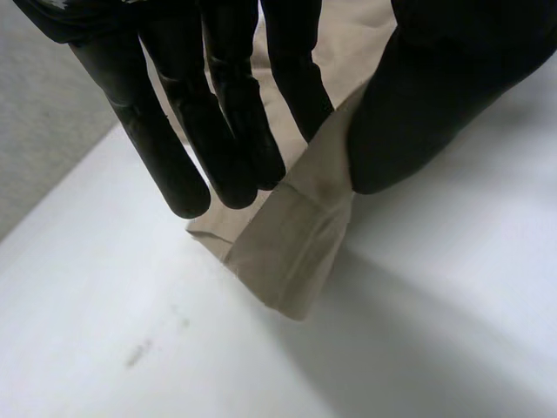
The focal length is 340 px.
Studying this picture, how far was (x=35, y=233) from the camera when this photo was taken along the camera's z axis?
59.4 centimetres

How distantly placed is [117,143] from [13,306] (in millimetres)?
328

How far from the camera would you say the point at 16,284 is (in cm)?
50.2

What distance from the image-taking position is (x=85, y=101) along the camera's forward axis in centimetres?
68.6

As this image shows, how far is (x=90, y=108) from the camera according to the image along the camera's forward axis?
2.283 ft

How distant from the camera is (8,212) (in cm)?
66.9

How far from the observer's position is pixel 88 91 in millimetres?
683

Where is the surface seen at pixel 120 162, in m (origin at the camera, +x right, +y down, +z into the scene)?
(-0.272, -0.085, 0.582)

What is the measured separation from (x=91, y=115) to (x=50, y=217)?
0.760ft

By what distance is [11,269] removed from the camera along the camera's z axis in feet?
1.809

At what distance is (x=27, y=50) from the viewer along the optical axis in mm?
608

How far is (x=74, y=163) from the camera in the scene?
0.709 meters

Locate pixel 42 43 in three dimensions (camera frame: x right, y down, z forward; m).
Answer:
(-0.432, -0.306, 0.617)

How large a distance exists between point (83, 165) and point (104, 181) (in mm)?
162

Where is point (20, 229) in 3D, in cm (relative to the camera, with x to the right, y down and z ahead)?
(-49.8, 3.4, 65.1)
